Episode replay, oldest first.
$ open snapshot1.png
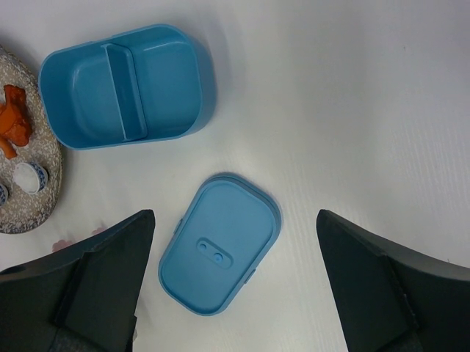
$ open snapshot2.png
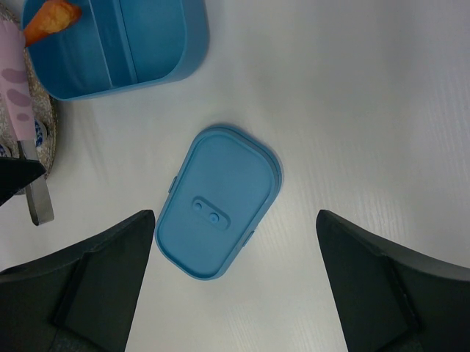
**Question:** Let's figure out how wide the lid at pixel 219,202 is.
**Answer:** 10.1 cm

